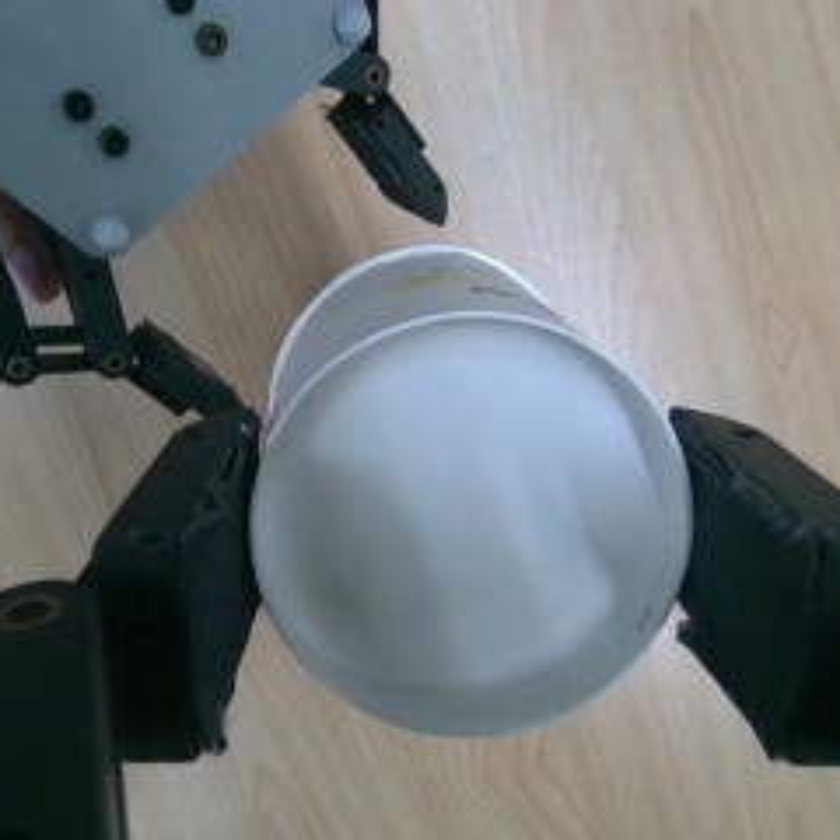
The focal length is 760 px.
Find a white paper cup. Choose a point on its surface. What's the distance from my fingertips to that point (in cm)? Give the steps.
Where the fingertips would meet: at (454, 463), depth: about 11.2 cm
White paper cup: at (470, 505), depth: about 8.8 cm
Forward = object depth - fingertip depth = 8.8 - 11.2 = -2.4 cm
Right of the fingertips: about 0.0 cm
Down from the fingertips: about 0.3 cm
Distance = sqrt(forward^2 + right^2 + down^2) = sqrt((-2.4)^2 + 0.0^2 + 0.3^2) = 2.4 cm
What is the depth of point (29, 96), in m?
0.108
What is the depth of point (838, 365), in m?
0.329
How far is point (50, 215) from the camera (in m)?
0.116
